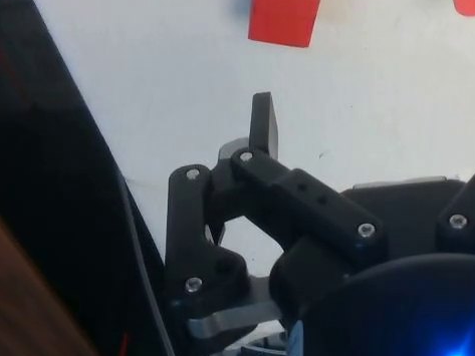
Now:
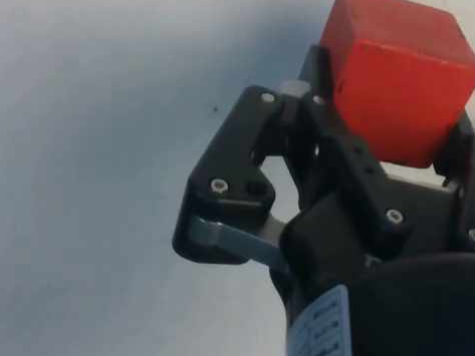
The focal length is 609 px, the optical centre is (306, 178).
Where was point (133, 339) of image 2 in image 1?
[225, 136]
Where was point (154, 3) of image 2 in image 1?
out of view
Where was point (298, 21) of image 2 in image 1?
out of view
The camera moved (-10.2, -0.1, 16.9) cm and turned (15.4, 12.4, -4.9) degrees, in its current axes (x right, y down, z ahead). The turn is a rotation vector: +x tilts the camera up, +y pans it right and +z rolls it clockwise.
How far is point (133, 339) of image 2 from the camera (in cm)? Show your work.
Match in image 1: (225, 136)
Lens distortion: small
Corrected for the turn = (225, 136) rotated by (-15.4, -12.4, 4.9) degrees = (78, 291)
Parallax in x = 78 - 133 = -55 px
Pixels from centre = 78 - 306 = -228 px
Depth = (focal length · move right - pixels from centre · move ahead) / parallax = (609 · (-10.2) - (-228) · 16.9) / (-55) = (-6211.8 - (-3853.2)) / (-55) = -2358.6 / (-55) = 42.9 cm
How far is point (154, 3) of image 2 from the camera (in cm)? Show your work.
Match in image 1: out of view, so can't triangulate
Estimated depth ≈ 30.3 cm
